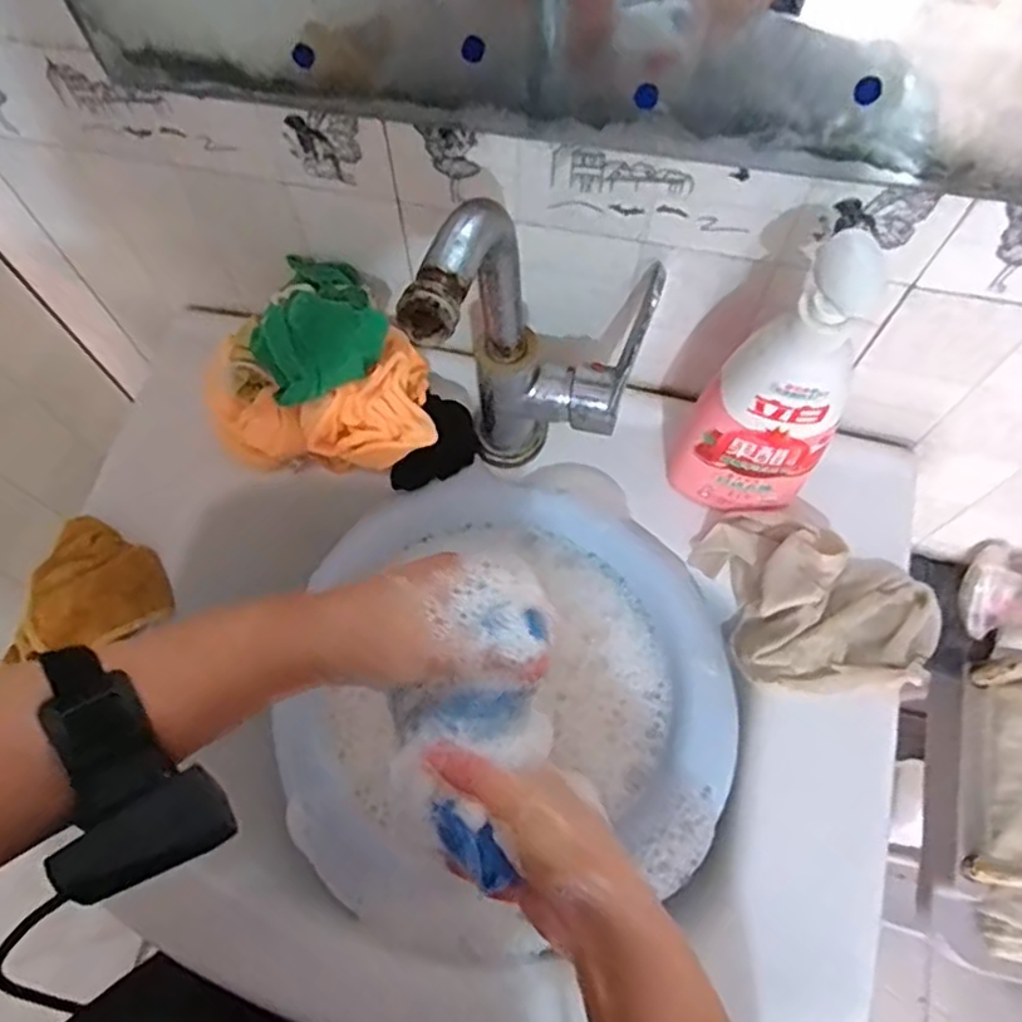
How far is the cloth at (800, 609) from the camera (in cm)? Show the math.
Endpoints: (696, 539), (927, 676)
Physical size ≈ 17.6 cm
Size in the image = √((927 − 696)² + (676 − 539)²) = 269 px
Focal length ≈ 760 px
Distance from the camera = focal length × physical size ÷ size in the image = 760 × 17.6 ÷ 269 = 49.7 cm
